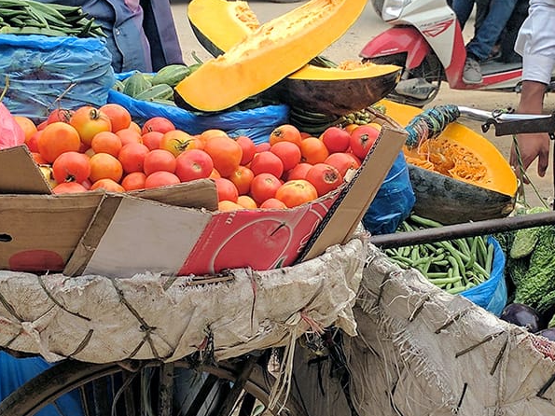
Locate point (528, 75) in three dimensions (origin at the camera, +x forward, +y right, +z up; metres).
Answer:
(3.04, 0.86, 0.46)

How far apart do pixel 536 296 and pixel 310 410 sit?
2.24 feet

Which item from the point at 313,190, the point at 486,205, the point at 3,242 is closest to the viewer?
the point at 3,242

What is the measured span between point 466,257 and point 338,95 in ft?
1.87

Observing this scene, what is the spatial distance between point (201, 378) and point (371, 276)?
1.78ft

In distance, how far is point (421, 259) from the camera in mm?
2354

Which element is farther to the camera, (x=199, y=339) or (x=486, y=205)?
(x=486, y=205)

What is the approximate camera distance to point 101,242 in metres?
1.54

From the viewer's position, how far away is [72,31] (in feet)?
7.50

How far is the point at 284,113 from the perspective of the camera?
2.21 m

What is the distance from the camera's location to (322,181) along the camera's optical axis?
6.26ft

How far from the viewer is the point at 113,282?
5.14 ft

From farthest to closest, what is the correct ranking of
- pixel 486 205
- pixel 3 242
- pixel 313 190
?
pixel 486 205 → pixel 313 190 → pixel 3 242

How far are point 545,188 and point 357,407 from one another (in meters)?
3.82

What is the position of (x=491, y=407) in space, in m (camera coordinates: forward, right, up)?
(1.89, 0.45, -0.42)

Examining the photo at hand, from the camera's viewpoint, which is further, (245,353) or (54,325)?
(245,353)

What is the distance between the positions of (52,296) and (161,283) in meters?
0.18

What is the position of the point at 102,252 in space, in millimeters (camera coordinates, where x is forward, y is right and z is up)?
(1552, -296, -74)

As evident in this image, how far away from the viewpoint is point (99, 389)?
2.06 meters

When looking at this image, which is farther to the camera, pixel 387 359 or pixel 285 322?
pixel 387 359

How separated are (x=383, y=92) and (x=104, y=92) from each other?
2.25 ft

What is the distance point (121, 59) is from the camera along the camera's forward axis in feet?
9.40

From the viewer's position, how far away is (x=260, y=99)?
7.39 feet
